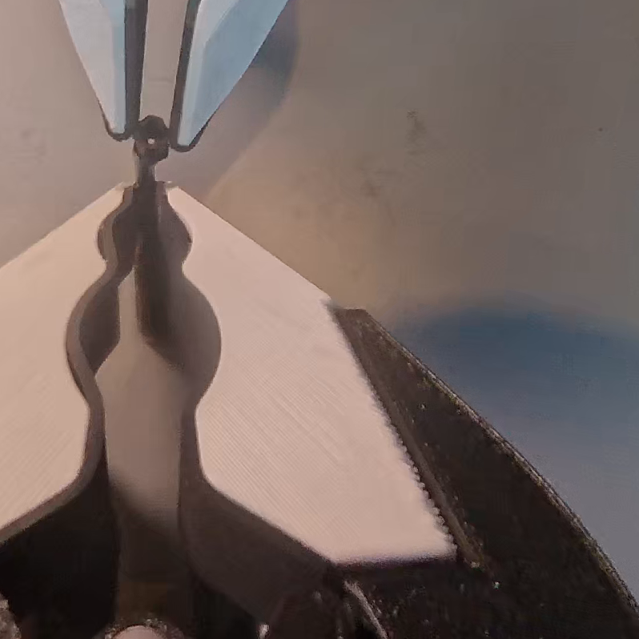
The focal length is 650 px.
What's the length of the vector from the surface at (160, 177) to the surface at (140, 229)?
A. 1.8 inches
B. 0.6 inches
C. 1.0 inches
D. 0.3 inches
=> A
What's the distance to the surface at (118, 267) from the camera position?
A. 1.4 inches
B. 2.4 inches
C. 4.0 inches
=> C
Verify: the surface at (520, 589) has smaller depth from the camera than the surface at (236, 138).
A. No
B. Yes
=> B
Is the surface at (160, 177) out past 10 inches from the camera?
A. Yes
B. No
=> B
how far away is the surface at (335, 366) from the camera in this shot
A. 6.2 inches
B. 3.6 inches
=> B
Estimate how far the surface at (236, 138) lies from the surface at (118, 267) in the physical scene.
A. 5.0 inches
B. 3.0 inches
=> B
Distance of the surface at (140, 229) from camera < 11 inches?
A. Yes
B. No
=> A
